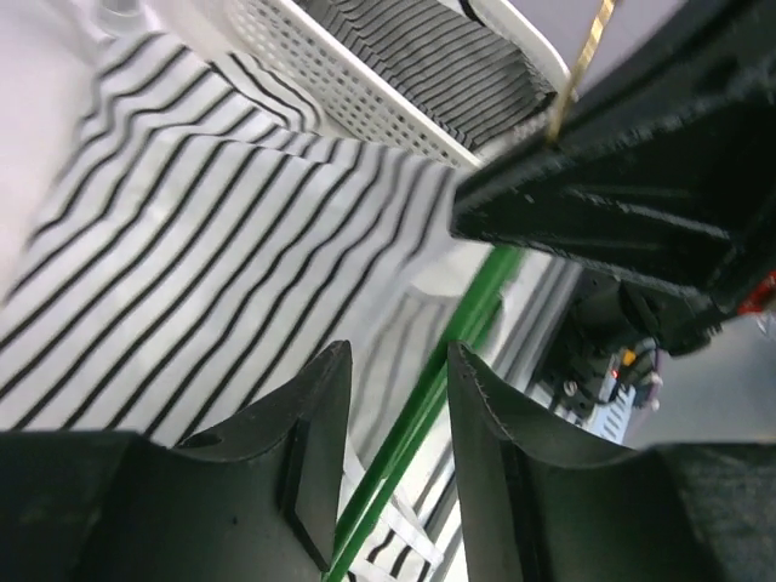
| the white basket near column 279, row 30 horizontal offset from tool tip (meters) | left by 0.097 |
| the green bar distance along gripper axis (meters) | 0.013 |
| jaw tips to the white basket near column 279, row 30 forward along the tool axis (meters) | 0.324 |
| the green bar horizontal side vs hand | right |
